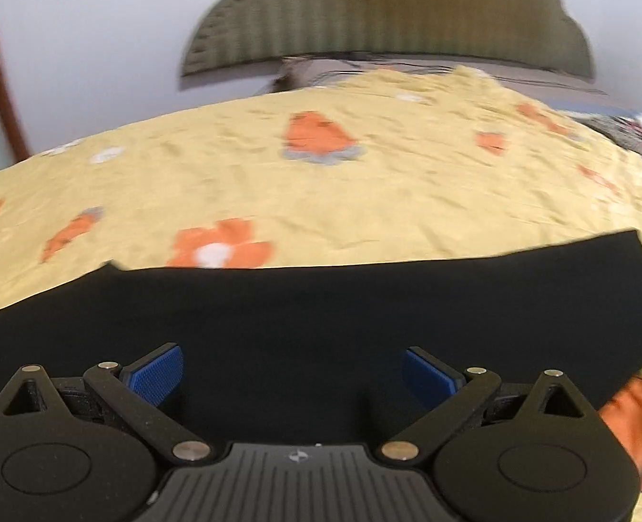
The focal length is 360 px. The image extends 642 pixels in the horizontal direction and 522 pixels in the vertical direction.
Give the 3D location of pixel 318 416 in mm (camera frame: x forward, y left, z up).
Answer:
(157, 0, -74)

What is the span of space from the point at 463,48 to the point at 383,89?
88.6 centimetres

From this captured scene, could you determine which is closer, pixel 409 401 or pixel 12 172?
pixel 409 401

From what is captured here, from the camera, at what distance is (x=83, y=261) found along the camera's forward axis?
28.0 centimetres

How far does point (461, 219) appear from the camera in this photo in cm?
31.1

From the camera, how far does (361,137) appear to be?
0.457 metres

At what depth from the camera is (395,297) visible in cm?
20.9

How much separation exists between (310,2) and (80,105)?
90.6cm

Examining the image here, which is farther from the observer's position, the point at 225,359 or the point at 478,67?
the point at 478,67

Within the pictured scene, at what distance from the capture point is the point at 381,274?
0.743 ft

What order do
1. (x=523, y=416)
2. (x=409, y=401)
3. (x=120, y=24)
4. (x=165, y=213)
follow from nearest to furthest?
(x=523, y=416) → (x=409, y=401) → (x=165, y=213) → (x=120, y=24)

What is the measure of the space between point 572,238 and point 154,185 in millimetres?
460

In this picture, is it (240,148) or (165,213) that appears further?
(240,148)

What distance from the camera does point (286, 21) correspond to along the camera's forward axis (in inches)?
39.33

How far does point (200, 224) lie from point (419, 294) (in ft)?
0.677

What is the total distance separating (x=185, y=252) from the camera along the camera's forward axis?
284mm

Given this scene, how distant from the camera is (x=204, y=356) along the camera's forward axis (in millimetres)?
184

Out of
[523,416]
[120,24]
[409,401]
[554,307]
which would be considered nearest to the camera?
[523,416]

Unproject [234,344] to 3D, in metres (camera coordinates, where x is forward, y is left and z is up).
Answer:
(0.188, 0.047, -0.046)

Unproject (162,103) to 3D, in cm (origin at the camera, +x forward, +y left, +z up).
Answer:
(109.9, 56.0, 57.2)

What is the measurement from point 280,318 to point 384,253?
0.114 metres

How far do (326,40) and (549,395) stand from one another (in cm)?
128.3

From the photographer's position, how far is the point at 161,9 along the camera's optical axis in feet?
2.893
